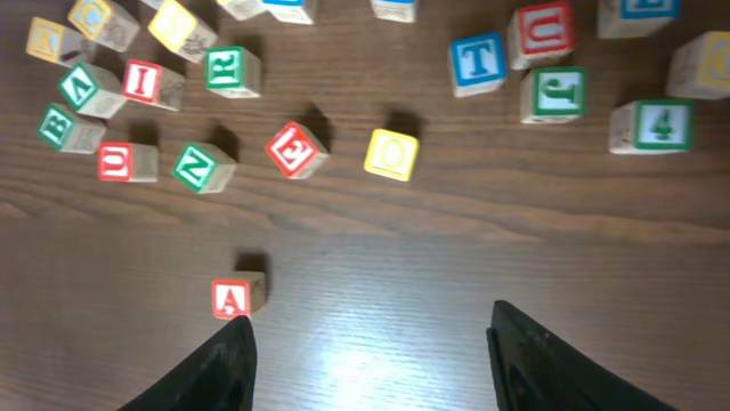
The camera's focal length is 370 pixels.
What lateral offset do the fingertips have to make up to be aligned with the cube seen at [394, 146]? (in centimeters) right by 2.1
In the left-right direction, how far is the block seen at [653, 121] from the fingers? (in centimeters) right by 17.4
